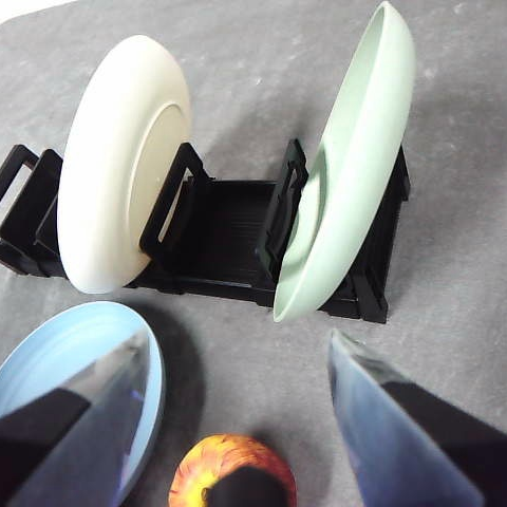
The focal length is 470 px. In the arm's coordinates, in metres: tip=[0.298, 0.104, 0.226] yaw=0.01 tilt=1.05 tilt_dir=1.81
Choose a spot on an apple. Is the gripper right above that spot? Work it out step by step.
Apple: pixel (218, 454)
Going straight down, the gripper lands at: (359, 488)
Error right in the picture ≈ -0.068 m
Error up in the picture ≈ 0.011 m
Picture right, in the arm's axes = (cos(yaw), sin(yaw)) = (cos(0.01), sin(0.01)) = (1.000, 0.010)
Picture up, in the arm's axes = (-sin(yaw), cos(yaw)) = (-0.010, 1.000)
Move = error right * picture right + error up * picture up = -0.068 * (1.000, 0.010) + 0.011 * (-0.010, 1.000) = (-0.068, 0.010) m
Target = tip + move = (0.298, 0.104) + (-0.068, 0.010) = (0.230, 0.114) m
Distance to move = sqrt((-0.068)^2 + 0.010^2) = 0.069 m
Lined up (within 0.02 m)? 0.069 >= 0.02, so no
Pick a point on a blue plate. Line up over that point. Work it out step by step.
Blue plate: pixel (81, 333)
Going straight down, the gripper lands at: (359, 488)
Error right in the picture ≈ -0.230 m
Error up in the picture ≈ 0.140 m
Picture right, in the arm's axes = (cos(yaw), sin(yaw)) = (cos(0.01), sin(0.01)) = (1.000, 0.010)
Picture up, in the arm's axes = (-sin(yaw), cos(yaw)) = (-0.010, 1.000)
Move = error right * picture right + error up * picture up = -0.230 * (1.000, 0.010) + 0.140 * (-0.010, 1.000) = (-0.231, 0.138) m
Target = tip + move = (0.298, 0.104) + (-0.231, 0.138) = (0.067, 0.242) m
Distance to move = sqrt((-0.231)^2 + 0.138^2) = 0.269 m
Lined up to begin with (within 0.02 m)? 0.269 >= 0.02, so no
